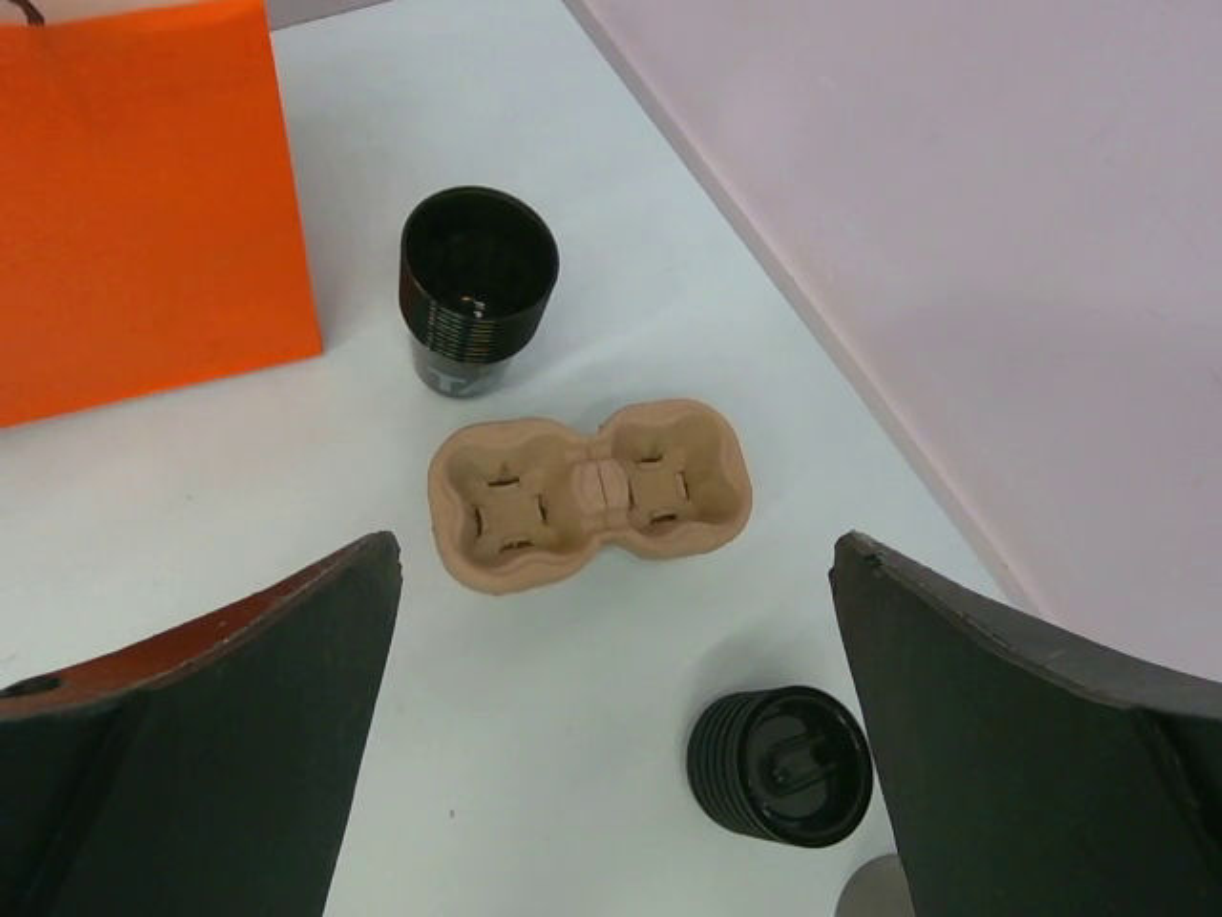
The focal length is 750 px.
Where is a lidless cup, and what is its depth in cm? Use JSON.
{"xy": [478, 287], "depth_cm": 50.3}
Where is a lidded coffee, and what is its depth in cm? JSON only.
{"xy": [779, 765], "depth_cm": 45.3}
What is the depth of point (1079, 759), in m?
0.070
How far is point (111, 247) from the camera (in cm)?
34.2
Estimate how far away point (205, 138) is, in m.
0.307
